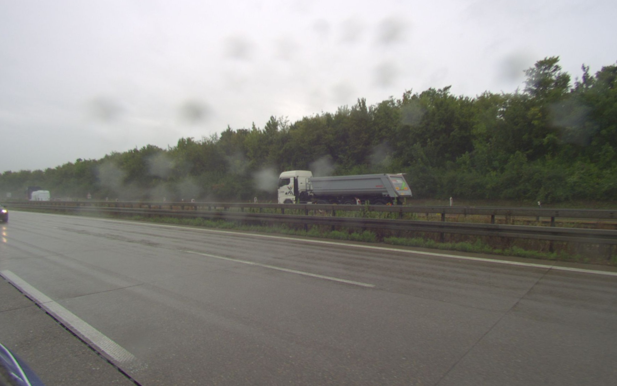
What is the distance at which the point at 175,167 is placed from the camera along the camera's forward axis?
71.3 metres

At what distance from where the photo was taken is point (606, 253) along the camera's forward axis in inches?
305

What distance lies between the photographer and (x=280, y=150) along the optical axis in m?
51.0

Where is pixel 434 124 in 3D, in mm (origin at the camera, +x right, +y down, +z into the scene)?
(13800, -7321, 39337)

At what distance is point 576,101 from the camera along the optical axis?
101 feet

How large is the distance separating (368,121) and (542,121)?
1899 centimetres

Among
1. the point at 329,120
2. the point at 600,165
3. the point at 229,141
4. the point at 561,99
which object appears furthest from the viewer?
the point at 229,141

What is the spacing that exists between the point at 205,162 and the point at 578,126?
54.6 m

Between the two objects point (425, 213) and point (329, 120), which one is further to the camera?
point (329, 120)

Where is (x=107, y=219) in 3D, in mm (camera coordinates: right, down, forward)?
(-12771, 1620, 22383)

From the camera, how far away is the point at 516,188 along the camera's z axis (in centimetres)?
3022

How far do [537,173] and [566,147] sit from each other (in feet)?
14.6

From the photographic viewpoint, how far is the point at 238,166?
5871 centimetres

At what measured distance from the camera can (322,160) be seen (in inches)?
1909

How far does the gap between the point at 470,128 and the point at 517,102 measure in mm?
4581

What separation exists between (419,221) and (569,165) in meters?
27.0

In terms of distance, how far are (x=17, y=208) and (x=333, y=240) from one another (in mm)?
47606

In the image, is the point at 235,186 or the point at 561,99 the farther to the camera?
the point at 235,186

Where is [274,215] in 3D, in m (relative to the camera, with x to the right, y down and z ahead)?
(-1.39, 0.88, 14.59)

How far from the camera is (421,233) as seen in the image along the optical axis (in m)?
10.5

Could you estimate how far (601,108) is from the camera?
94.5 ft

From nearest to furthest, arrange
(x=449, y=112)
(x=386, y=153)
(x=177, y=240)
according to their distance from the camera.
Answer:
(x=177, y=240) < (x=449, y=112) < (x=386, y=153)
